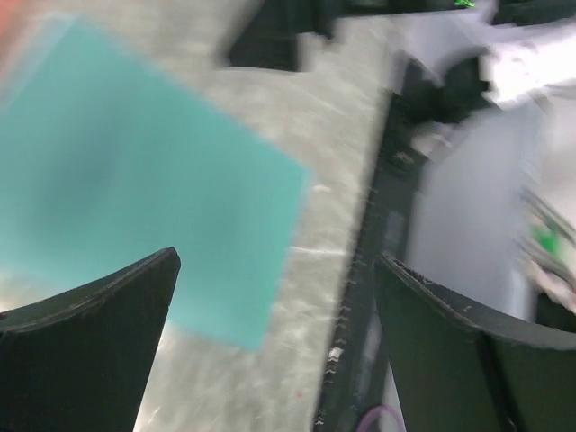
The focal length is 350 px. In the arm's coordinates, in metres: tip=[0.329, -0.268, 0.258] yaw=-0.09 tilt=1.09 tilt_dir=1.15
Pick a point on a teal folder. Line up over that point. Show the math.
Teal folder: at (122, 166)
Spot straight below the gripper: (155, 258)
Offset right in the image ≈ -0.037 m
Offset up in the image ≈ 0.088 m
Image right, in the arm's axes = (cos(yaw), sin(yaw)) = (cos(-0.09), sin(-0.09)) = (0.996, -0.090)
Image up, in the arm's axes = (-sin(yaw), cos(yaw)) = (0.090, 0.996)
Move = offset right · image right + offset up · image up = -0.037 · (0.996, -0.090) + 0.088 · (0.090, 0.996) = (-0.029, 0.091) m
Target = tip + move = (0.329, -0.268) + (-0.029, 0.091) = (0.300, -0.177) m
Length of the move = √((-0.029)² + 0.091²) = 0.096 m
Already lined up (within 0.02 m)? 0.096 ≥ 0.02, so no
